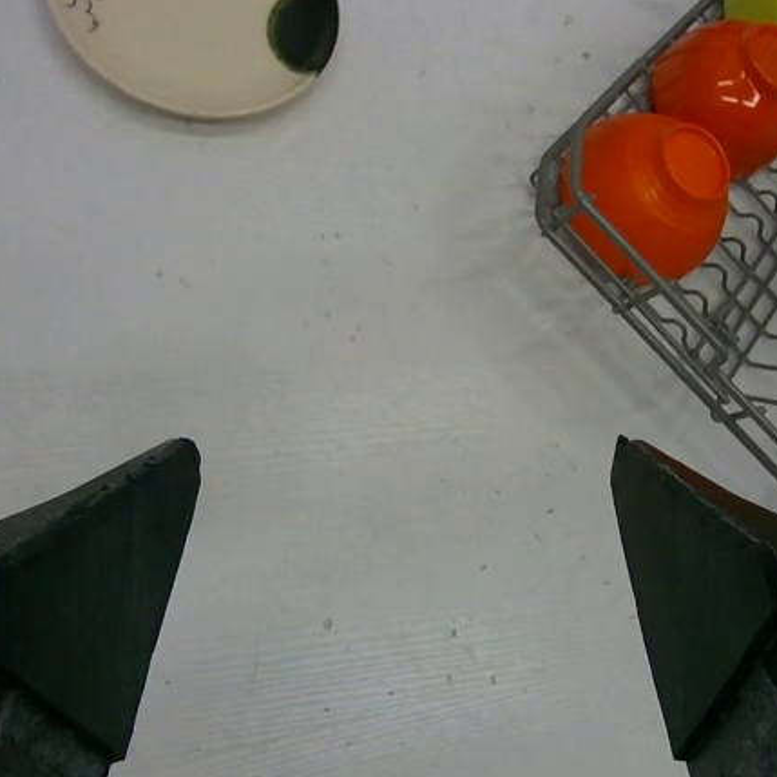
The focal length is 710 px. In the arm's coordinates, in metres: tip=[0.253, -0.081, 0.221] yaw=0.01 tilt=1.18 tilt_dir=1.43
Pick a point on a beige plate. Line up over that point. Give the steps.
Beige plate: pixel (205, 20)
Where the gripper would land: (265, 542)
Error right in the image ≈ -0.055 m
Error up in the image ≈ 0.277 m
Image right, in the arm's axes = (cos(yaw), sin(yaw)) = (cos(0.01), sin(0.01)) = (1.000, 0.010)
Image up, in the arm's axes = (-sin(yaw), cos(yaw)) = (-0.010, 1.000)
Move = error right * image right + error up * image up = -0.055 * (1.000, 0.010) + 0.277 * (-0.010, 1.000) = (-0.058, 0.276) m
Goal = tip + move = (0.253, -0.081) + (-0.058, 0.276) = (0.195, 0.195) m
Distance to move = sqrt((-0.058)^2 + 0.276^2) = 0.282 m
Lined up before moving (within 0.02 m)? 0.282 >= 0.02, so no
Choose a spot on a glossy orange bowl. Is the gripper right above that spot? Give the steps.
Glossy orange bowl: pixel (734, 78)
Where the gripper would land: (265, 542)
Error right in the image ≈ 0.260 m
Error up in the image ≈ 0.285 m
Image right, in the arm's axes = (cos(yaw), sin(yaw)) = (cos(0.01), sin(0.01)) = (1.000, 0.010)
Image up, in the arm's axes = (-sin(yaw), cos(yaw)) = (-0.010, 1.000)
Move = error right * image right + error up * image up = 0.260 * (1.000, 0.010) + 0.285 * (-0.010, 1.000) = (0.257, 0.288) m
Goal = tip + move = (0.253, -0.081) + (0.257, 0.288) = (0.510, 0.207) m
Distance to move = sqrt(0.257^2 + 0.288^2) = 0.386 m
Lined up (within 0.02 m)? 0.386 >= 0.02, so no
